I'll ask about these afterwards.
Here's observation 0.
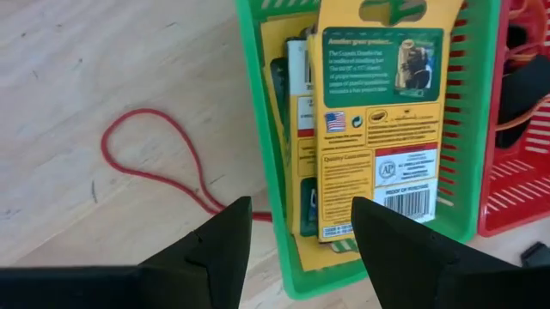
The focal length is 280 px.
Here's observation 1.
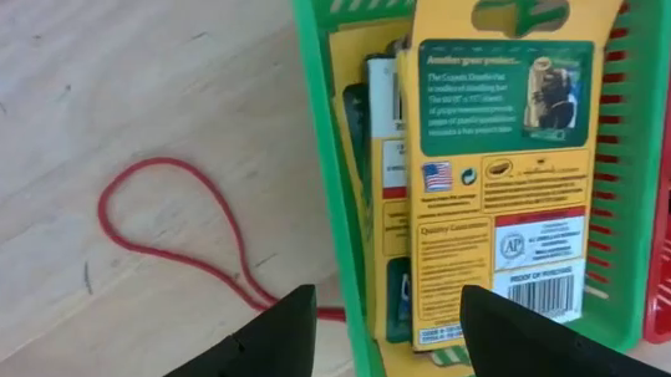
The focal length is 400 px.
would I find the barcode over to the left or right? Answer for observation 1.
right
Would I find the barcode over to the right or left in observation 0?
right
